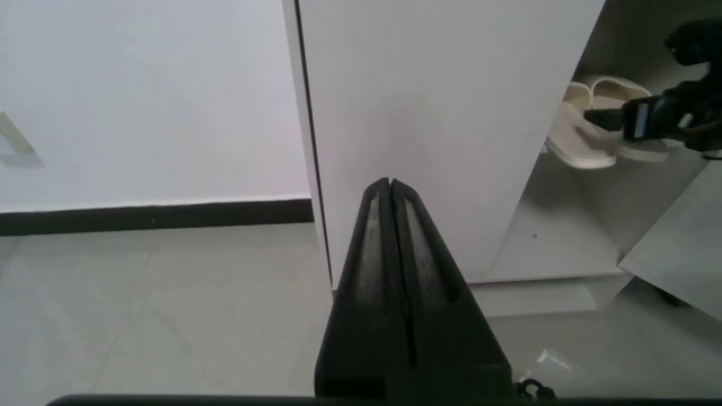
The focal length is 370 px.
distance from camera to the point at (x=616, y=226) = 48.8 centimeters
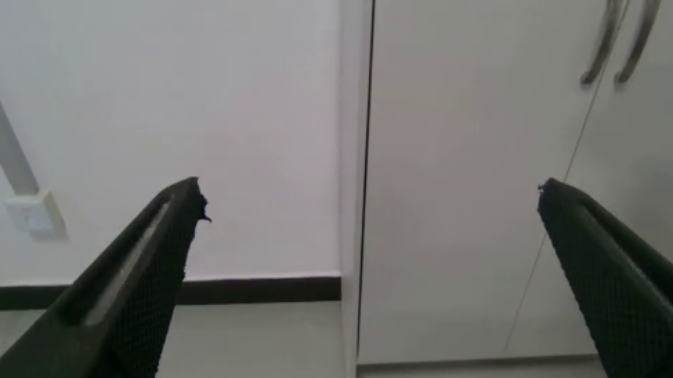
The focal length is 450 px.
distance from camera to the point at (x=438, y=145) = 42.3 centimeters
